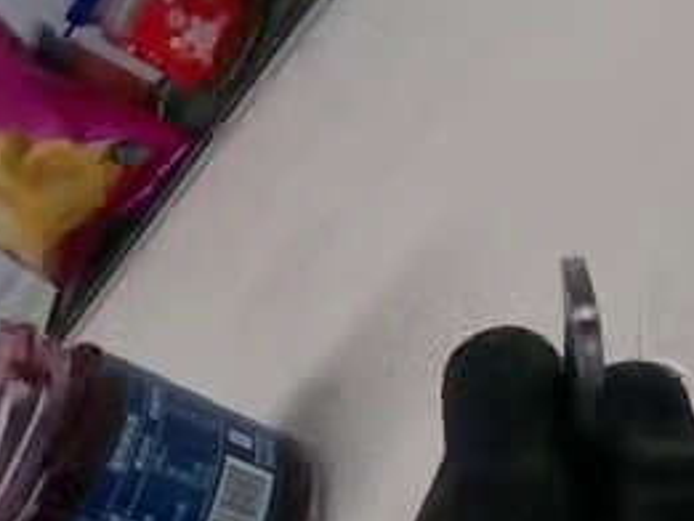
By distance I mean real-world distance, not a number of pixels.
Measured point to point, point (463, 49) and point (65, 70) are thirty-four centimetres apart.
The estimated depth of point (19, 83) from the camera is fifty-two centimetres.
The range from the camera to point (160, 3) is fifty-one centimetres.
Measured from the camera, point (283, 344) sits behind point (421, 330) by seven centimetres.
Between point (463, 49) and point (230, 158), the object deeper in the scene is point (230, 158).
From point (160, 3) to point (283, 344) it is twenty-five centimetres.
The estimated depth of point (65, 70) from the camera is fifty-eight centimetres.
